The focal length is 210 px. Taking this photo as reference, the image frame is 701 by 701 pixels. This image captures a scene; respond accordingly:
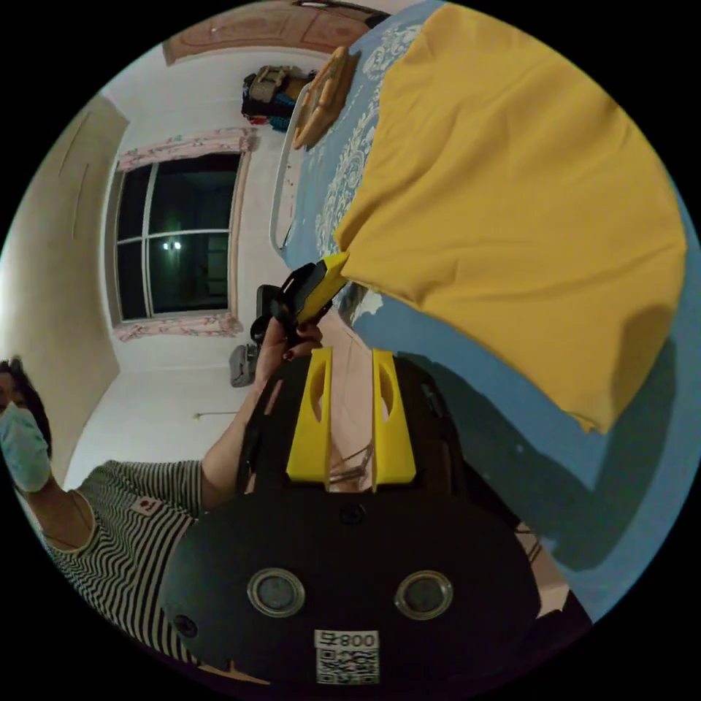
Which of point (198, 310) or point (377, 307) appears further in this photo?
point (198, 310)

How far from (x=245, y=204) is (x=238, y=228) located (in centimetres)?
45.0

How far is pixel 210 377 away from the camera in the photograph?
3.476m

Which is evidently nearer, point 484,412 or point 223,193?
point 484,412

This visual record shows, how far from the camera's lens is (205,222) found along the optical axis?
2.654 meters

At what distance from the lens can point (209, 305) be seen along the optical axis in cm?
344.0

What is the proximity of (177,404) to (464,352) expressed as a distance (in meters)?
4.044

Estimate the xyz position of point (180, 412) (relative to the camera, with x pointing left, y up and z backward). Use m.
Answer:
(2.837, -0.920, -2.560)

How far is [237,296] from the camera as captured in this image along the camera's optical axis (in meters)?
3.393

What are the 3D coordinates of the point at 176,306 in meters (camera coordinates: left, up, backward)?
(3.552, 0.985, -3.106)

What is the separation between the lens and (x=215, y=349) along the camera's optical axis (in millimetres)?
3604

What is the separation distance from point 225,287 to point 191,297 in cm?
74.0

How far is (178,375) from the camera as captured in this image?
313.2 cm

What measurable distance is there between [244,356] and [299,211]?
331.1cm

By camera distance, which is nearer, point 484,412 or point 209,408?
point 484,412

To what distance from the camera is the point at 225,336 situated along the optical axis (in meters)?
3.592

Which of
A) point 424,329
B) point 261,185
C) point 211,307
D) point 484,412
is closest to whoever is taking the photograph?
point 484,412

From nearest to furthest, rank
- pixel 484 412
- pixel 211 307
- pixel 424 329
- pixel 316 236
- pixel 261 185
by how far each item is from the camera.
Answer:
pixel 484 412
pixel 424 329
pixel 316 236
pixel 261 185
pixel 211 307

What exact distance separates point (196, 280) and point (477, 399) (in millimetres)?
4557

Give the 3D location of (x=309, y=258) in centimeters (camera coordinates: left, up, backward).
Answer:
(16.9, 37.2, -72.2)

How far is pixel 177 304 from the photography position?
10.158 feet

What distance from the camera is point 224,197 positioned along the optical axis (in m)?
2.559

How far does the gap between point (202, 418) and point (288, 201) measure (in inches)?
151.81
